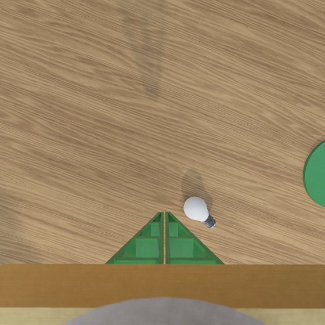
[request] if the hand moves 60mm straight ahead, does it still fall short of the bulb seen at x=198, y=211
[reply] no
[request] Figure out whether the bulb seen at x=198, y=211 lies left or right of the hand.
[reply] right
